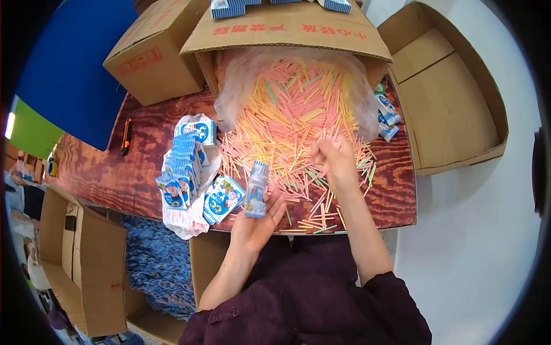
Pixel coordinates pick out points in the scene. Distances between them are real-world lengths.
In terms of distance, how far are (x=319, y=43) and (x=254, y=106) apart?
8.94 inches

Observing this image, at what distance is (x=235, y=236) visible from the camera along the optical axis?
0.311 metres

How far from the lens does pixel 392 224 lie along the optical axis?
40.6cm

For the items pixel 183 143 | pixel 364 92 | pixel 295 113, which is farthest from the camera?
pixel 295 113

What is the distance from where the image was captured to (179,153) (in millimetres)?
372

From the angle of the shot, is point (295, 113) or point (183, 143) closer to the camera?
point (183, 143)

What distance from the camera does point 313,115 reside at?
16.69 inches

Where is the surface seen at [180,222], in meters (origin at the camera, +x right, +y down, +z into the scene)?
(-0.249, 0.132, 0.403)

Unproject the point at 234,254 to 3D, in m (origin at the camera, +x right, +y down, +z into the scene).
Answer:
(-0.078, 0.156, 0.305)

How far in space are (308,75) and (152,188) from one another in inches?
21.25

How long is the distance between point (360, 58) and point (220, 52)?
35.2 centimetres

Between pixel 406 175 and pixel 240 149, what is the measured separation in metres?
0.490

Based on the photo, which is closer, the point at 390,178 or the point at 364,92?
the point at 364,92

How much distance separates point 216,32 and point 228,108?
0.182m

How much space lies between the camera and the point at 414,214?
40.9 centimetres

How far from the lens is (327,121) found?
42.4cm

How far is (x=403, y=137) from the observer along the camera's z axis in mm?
461

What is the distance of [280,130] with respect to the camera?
423 mm

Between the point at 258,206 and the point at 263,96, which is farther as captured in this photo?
the point at 263,96

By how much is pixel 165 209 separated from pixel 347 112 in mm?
556

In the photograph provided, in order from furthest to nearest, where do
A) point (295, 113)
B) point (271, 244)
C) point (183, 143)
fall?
point (271, 244), point (295, 113), point (183, 143)

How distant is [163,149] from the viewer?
18.09 inches

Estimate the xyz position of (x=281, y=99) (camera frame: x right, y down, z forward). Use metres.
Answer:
(0.012, -0.177, 0.412)
